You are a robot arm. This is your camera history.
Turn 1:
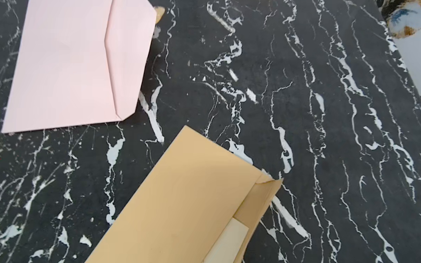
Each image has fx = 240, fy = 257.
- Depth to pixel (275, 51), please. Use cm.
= 32.5
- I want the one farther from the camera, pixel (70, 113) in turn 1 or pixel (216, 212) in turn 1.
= pixel (70, 113) in turn 1
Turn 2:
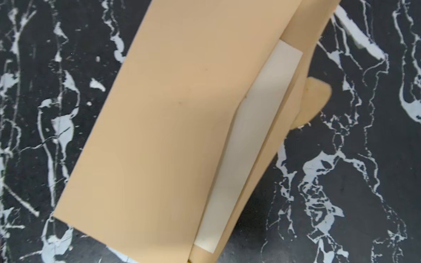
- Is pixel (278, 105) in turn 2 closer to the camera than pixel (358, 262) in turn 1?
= yes
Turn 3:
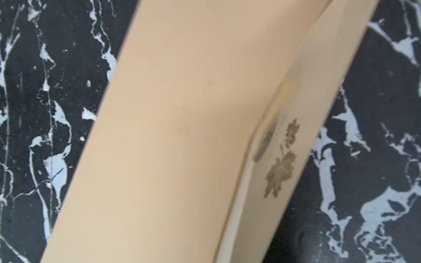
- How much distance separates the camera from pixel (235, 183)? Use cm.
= 11.7
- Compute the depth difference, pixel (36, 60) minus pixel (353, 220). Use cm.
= 4.2
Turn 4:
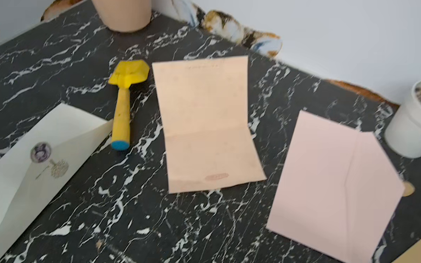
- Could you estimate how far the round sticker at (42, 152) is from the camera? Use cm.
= 29.9
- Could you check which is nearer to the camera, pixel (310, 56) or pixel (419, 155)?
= pixel (419, 155)
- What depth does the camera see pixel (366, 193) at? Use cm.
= 31.2
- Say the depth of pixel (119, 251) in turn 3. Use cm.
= 12.9
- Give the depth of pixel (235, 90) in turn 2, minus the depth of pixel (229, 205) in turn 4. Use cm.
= -15.2
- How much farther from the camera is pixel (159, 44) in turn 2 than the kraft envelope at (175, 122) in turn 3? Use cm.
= 4.2
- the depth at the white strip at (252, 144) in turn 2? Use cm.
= 15.7
